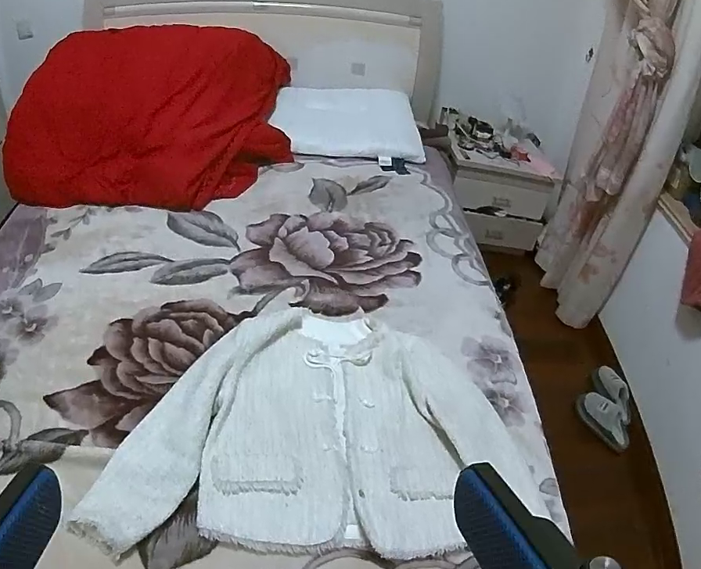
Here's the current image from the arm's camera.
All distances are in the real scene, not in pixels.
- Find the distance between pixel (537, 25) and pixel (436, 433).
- 5.7 ft
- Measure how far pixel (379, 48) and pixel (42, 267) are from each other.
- 4.7 ft
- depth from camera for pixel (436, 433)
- 2.9 ft
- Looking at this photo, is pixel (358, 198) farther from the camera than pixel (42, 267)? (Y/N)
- Y
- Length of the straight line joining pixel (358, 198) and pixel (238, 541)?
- 3.5 ft
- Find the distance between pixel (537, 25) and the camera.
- 5.7 ft
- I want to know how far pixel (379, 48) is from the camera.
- 5.7 ft
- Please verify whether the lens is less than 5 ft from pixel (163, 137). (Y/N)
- Y
